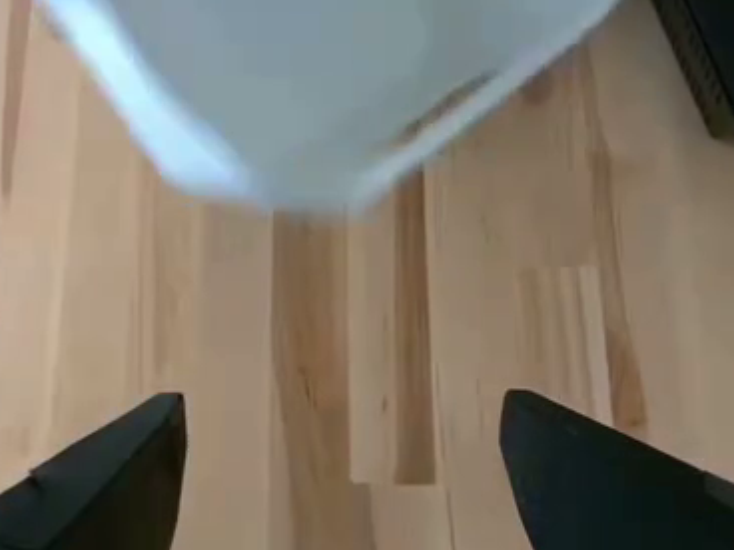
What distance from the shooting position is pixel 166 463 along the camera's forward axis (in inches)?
3.50

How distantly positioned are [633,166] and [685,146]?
0.028m

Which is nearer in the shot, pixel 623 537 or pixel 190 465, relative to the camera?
pixel 623 537

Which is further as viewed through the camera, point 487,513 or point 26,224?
point 26,224

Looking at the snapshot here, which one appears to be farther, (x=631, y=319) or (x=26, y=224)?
(x=26, y=224)

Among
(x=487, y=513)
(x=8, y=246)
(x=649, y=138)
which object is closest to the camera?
(x=487, y=513)

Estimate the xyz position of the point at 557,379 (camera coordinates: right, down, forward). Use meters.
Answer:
(0.096, 0.054, 0.342)

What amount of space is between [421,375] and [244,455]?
107 millimetres

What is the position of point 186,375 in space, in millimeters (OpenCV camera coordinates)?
(-105, 58, 362)

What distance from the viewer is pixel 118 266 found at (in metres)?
0.385

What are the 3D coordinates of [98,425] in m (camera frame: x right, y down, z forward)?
(-0.158, 0.088, 0.360)

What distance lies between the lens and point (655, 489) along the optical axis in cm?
7.4

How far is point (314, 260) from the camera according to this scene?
37.3 cm

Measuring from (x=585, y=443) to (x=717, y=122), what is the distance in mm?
318

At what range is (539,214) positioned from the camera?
1.200 feet

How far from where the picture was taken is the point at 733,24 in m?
0.380

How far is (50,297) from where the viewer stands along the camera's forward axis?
38.4 cm

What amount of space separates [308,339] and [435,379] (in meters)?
0.073

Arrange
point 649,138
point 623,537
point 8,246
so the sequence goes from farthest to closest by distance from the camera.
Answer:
1. point 8,246
2. point 649,138
3. point 623,537

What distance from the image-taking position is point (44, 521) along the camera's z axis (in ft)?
0.192

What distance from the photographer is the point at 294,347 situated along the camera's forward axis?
14.18 inches

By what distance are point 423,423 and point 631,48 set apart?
0.239m

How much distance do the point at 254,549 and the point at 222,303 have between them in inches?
5.42
